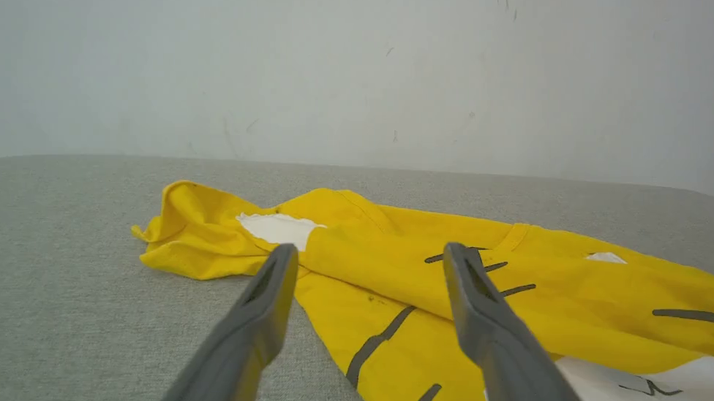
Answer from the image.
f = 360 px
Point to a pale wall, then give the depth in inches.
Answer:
[386, 43], 20.6 inches
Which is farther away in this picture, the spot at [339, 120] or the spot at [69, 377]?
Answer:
spot at [339, 120]
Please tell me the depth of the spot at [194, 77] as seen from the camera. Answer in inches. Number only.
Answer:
20.7
